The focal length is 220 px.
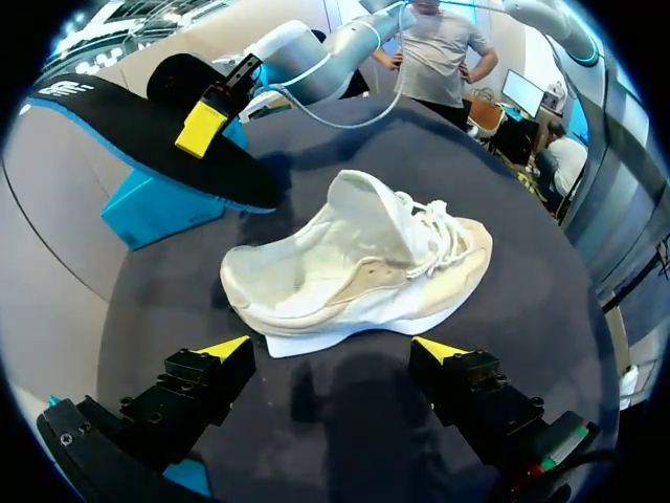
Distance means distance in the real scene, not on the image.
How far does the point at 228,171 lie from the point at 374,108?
2.423 feet

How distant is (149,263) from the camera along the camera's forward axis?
1.150ft

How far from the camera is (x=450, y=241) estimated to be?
0.604 feet

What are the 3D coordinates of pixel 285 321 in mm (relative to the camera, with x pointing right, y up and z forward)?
(-35, -48, 158)

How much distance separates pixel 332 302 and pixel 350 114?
0.69 meters

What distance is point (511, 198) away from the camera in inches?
12.35

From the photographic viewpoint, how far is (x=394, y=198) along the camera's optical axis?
0.375ft

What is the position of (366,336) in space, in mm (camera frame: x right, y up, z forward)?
(36, -85, 223)

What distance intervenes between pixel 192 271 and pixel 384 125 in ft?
1.95

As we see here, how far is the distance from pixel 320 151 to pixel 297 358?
44.0cm

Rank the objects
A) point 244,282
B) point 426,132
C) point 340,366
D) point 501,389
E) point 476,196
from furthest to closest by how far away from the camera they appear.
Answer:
point 426,132 > point 476,196 > point 340,366 > point 244,282 > point 501,389

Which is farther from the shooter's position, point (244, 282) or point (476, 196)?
point (476, 196)

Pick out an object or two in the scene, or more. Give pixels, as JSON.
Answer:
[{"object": "sneaker", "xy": [357, 261]}, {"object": "insole", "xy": [136, 136]}]

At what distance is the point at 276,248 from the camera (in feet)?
0.64

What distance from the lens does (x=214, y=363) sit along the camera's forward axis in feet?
0.22

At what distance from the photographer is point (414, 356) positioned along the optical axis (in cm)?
10.4

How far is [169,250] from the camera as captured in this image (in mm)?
359
